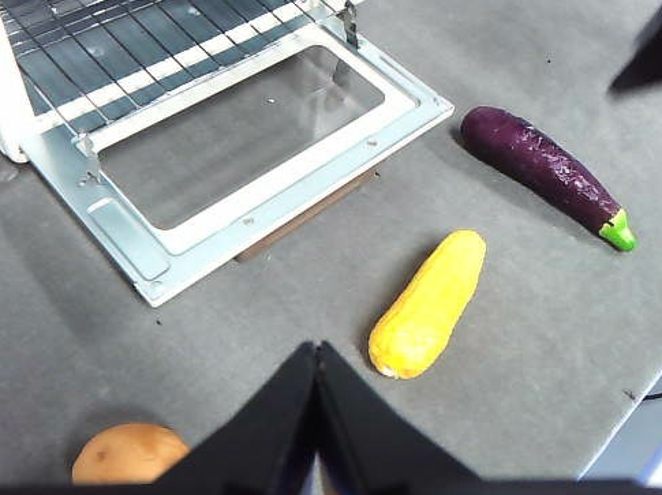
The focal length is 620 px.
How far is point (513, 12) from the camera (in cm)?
66.9
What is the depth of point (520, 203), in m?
0.53
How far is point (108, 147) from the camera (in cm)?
50.0
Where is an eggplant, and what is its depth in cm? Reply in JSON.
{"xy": [497, 135], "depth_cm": 52.1}
